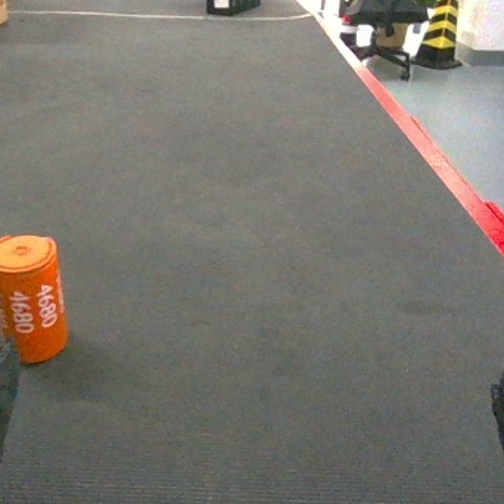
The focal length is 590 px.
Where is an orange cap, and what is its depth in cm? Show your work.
Position in the image: (30, 298)
Endpoints: (19, 234), (35, 363)
Apparent size = √((35 - 19)² + (363 - 234)²) = 130 px
Physical size ≈ 8.8 cm
Depth = focal length · physical size / apparent size = 590 · 8.8 / 130 = 39.9 cm
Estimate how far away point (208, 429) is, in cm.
36.3
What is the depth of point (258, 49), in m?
1.19
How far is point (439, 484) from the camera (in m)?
0.34
